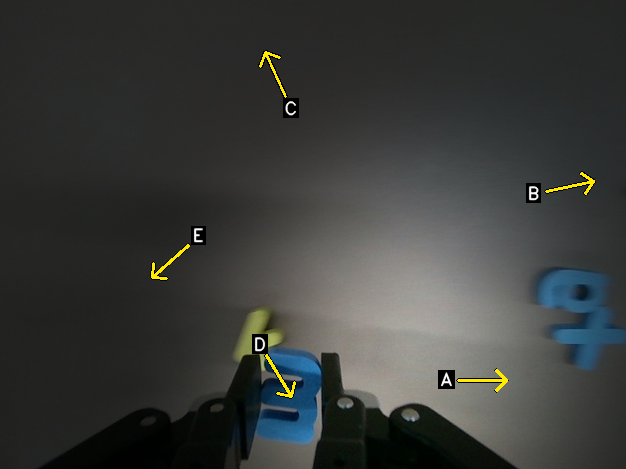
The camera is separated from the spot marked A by 227 millimeters.
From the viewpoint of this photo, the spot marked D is 143 millimeters away.
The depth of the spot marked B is 210 millimeters.
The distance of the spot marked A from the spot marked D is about 153 millimeters.
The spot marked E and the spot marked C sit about 151 millimeters from each other.
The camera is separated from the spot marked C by 213 millimeters.
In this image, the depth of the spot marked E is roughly 234 millimeters.
